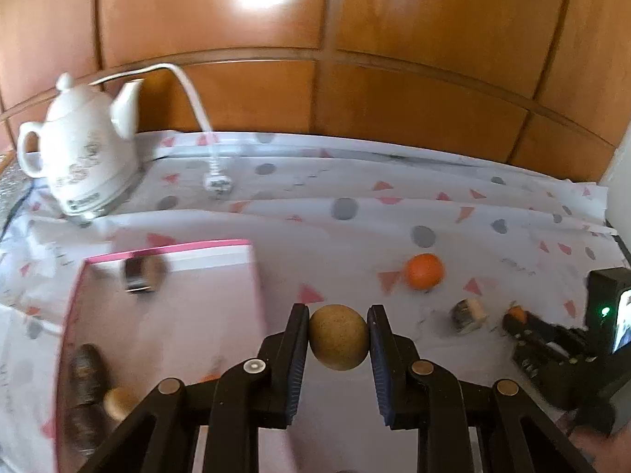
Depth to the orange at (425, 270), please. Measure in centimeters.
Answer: The depth is 26.0 centimeters.
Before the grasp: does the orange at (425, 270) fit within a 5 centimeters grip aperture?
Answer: Yes.
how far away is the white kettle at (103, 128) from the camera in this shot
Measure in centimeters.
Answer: Around 24.3 centimeters.
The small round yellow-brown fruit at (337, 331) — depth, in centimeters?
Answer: Close to 10.1 centimeters.
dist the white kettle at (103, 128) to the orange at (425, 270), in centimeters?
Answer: Approximately 40.8 centimeters.
